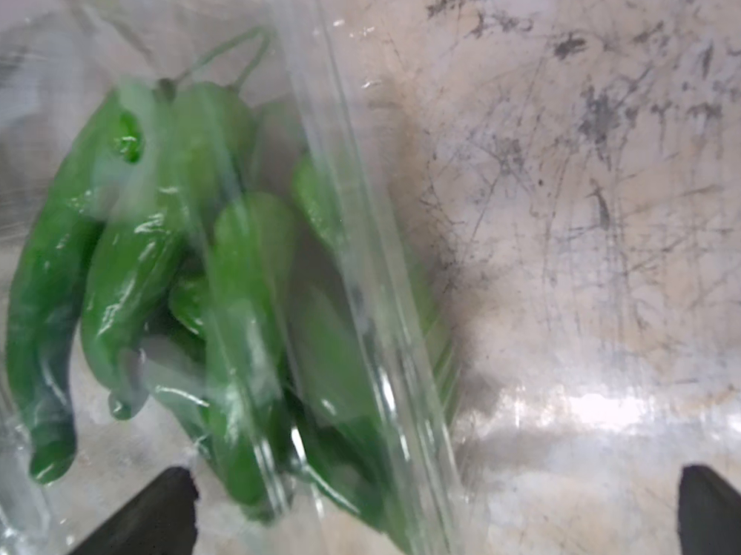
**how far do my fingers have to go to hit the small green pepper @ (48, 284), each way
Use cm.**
10.0 to the left; 1.7 up; 4.4 forward

